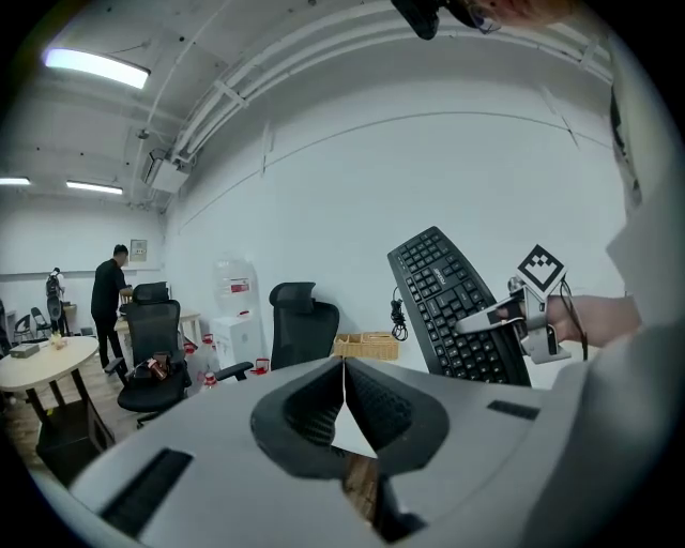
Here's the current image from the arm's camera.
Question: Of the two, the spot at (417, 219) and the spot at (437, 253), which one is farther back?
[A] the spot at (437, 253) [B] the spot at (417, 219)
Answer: B

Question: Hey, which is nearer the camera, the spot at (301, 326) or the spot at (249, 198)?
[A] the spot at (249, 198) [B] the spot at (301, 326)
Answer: B

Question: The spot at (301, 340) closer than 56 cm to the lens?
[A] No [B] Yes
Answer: A

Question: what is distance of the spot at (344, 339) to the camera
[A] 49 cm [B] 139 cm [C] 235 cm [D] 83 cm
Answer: D

